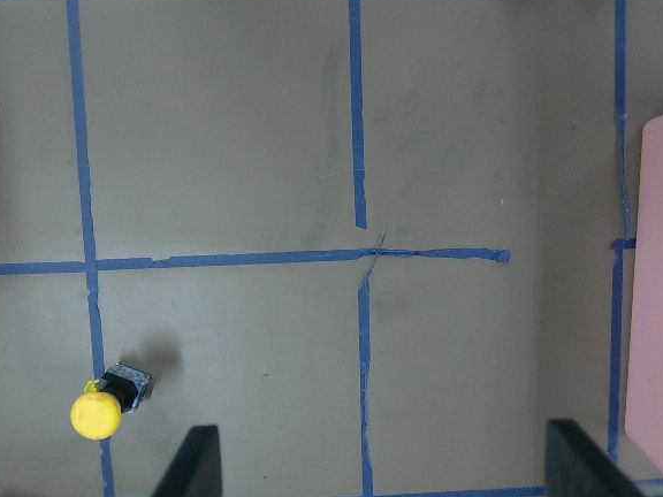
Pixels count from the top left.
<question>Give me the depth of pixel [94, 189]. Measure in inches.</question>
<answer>19 inches.</answer>
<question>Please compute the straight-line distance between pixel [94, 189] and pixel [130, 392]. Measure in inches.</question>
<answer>7 inches.</answer>
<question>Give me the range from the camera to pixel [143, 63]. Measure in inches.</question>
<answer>18 inches.</answer>
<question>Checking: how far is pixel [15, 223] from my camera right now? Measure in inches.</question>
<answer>19 inches.</answer>
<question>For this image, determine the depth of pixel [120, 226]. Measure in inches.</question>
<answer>19 inches.</answer>
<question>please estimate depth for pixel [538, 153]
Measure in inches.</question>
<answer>19 inches.</answer>
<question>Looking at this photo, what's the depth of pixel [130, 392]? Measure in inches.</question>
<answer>18 inches.</answer>
